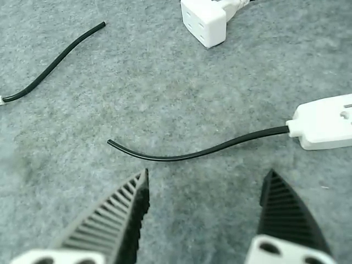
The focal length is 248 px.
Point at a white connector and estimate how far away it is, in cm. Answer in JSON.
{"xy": [324, 126], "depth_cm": 15.4}
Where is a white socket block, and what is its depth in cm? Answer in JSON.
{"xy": [206, 22], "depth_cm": 20.1}
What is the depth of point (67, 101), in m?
0.222
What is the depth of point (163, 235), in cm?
15.7
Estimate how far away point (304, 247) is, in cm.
7.0
